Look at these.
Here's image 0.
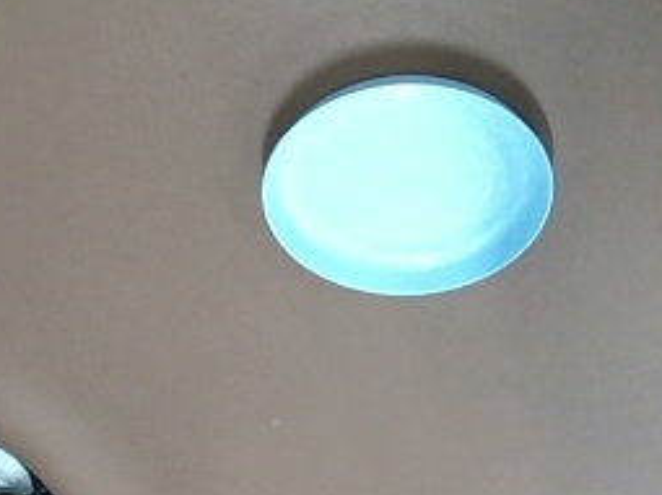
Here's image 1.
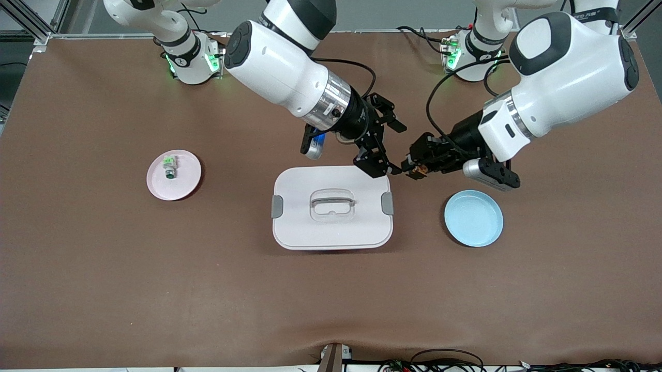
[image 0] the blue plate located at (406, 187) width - 19 centimetres
